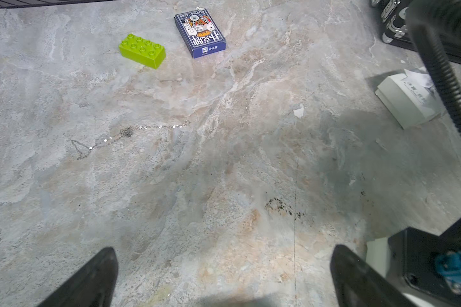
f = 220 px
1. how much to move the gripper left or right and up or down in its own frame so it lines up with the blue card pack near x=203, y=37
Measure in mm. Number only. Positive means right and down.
(-34, -57)
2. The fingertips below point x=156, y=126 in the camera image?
yes
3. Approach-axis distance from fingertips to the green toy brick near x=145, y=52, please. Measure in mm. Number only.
288
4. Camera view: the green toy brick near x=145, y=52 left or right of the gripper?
left
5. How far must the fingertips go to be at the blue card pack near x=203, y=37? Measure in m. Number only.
0.332
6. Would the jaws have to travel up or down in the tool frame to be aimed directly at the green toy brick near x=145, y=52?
up
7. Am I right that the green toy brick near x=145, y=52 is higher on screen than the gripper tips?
yes
